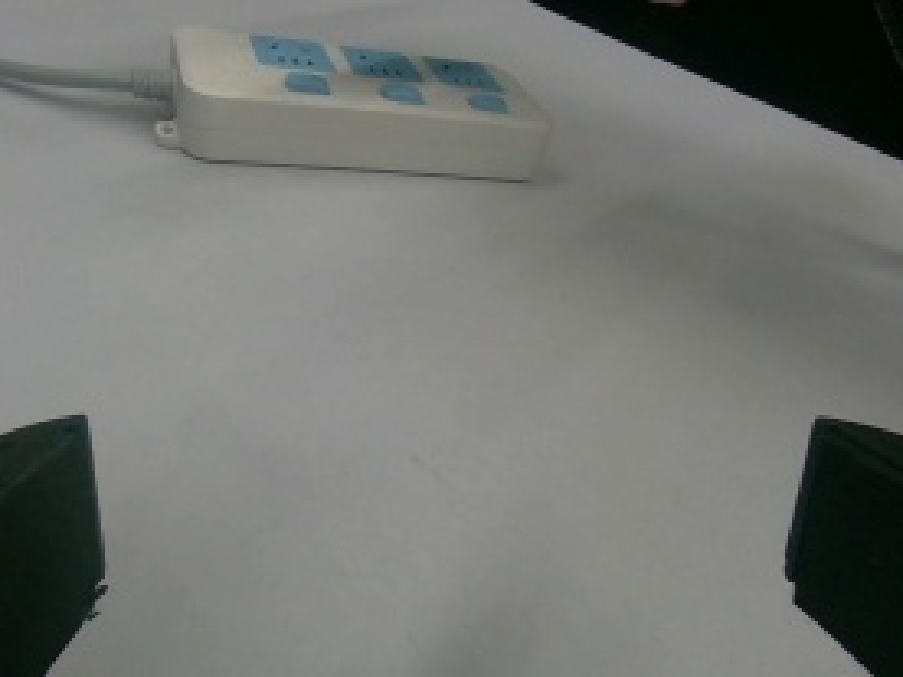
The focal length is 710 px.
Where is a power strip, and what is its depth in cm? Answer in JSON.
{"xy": [299, 103], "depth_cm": 28.1}
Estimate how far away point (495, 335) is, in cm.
25.1
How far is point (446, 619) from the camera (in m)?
0.169
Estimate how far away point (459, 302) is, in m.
0.259
